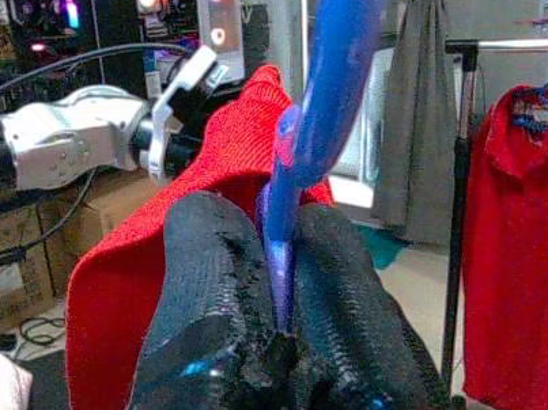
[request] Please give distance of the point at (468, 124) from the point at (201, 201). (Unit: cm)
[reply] approx 95.9 cm
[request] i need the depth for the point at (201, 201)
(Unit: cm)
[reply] Estimated at 8.4 cm.
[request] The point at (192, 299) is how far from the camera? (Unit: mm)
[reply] Somewhere near 65 mm.
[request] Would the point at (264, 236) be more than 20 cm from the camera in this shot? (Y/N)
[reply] N
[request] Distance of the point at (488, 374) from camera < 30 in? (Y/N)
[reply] N
